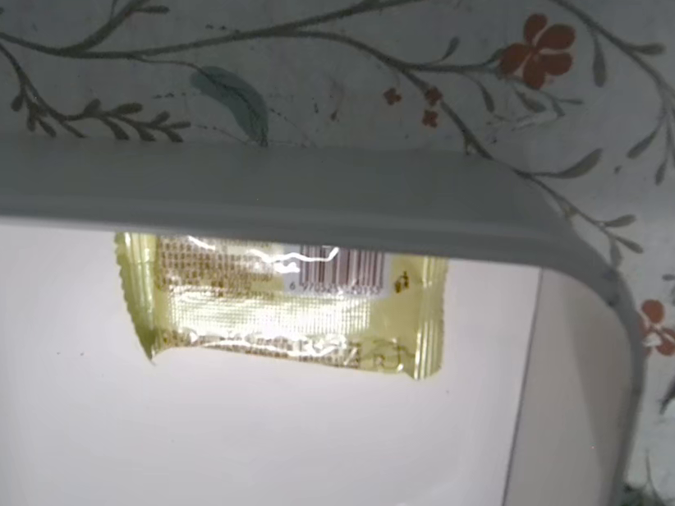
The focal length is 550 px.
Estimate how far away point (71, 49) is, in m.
0.14
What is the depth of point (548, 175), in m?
0.14
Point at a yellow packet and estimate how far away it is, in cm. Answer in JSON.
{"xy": [329, 305], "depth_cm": 13.7}
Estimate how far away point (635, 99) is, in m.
0.13
